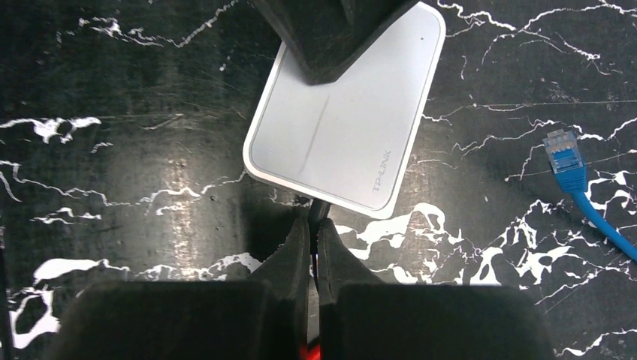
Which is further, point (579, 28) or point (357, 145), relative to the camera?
point (579, 28)

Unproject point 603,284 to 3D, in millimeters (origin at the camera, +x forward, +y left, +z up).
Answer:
(207, -183, -65)

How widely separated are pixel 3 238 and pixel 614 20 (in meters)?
0.351

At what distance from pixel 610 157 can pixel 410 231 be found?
14.3 cm

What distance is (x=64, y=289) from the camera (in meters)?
0.148

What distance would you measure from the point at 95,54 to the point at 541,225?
257 mm

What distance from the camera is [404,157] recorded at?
14.2cm

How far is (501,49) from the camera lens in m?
0.186

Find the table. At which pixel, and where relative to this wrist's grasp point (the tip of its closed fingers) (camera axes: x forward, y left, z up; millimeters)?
(113,188), offset (1, 88, 15)

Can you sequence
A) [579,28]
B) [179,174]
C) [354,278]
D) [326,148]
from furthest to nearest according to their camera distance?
[579,28]
[179,174]
[326,148]
[354,278]

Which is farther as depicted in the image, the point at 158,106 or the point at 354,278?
the point at 158,106

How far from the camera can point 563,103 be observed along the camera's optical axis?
195 mm

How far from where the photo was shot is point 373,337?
31mm

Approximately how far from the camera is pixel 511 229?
0.192 m

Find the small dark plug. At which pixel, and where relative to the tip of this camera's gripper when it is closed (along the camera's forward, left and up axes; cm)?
[318, 211], offset (-0.5, -0.8, 0.5)

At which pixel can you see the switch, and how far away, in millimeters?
(346, 121), 136 millimeters

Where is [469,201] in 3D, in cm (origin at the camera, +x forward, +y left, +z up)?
(18.6, -8.6, -1.0)

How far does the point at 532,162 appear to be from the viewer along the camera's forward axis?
0.193 meters

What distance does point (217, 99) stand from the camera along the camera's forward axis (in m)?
0.157

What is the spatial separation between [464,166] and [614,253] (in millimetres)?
124
